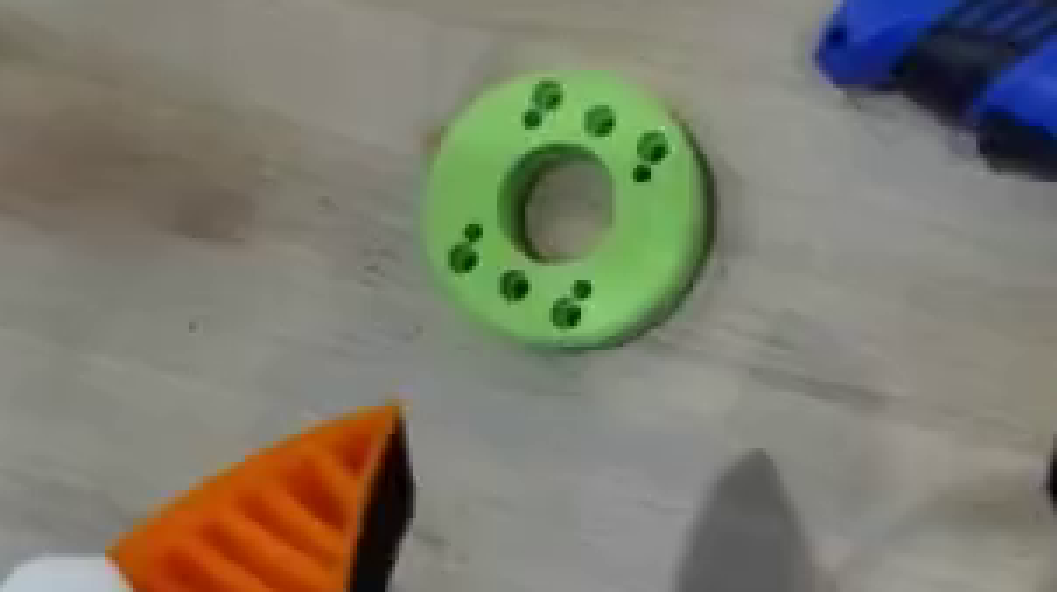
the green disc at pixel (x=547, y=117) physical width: 0.09 m
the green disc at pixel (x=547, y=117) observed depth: 0.40 m
